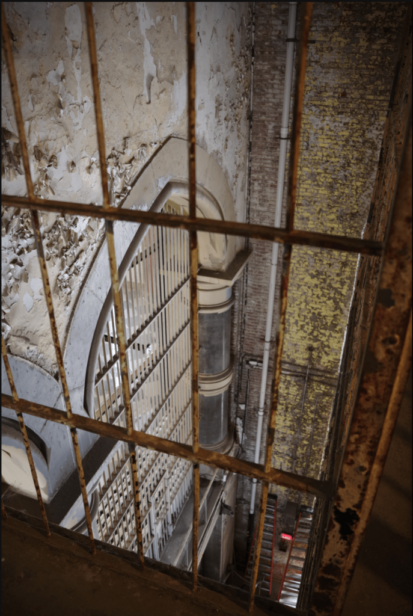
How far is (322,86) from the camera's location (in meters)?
5.10

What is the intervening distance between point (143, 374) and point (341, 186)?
326 cm

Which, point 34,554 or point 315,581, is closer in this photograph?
point 315,581

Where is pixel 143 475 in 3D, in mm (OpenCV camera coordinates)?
(-635, 1699, 4531)

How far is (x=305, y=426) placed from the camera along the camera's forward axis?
686cm

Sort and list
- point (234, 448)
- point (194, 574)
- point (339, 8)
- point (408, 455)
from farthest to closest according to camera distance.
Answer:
point (234, 448) > point (339, 8) > point (408, 455) > point (194, 574)

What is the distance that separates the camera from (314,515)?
3158 mm

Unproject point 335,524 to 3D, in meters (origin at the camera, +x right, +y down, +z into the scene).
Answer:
(0.32, 0.53, 1.10)

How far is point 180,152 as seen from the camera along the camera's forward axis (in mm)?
3748

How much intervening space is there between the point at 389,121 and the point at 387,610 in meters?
3.04

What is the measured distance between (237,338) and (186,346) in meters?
1.34

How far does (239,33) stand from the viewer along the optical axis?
4.71 m

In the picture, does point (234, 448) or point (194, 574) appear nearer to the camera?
point (194, 574)

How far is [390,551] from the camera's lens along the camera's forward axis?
1406 millimetres

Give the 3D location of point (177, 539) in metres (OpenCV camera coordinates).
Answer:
(-0.36, 2.85, 5.50)

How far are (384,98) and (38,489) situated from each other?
5.14 metres

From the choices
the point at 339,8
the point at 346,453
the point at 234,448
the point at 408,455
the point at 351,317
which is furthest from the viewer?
the point at 234,448

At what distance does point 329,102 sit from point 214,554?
22.2 ft

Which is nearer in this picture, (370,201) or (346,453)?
(346,453)

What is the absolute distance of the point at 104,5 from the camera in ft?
8.49

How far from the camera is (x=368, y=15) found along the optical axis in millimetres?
4715

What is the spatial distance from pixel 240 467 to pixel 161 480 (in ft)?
13.7

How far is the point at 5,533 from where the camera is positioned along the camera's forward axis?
1.61m
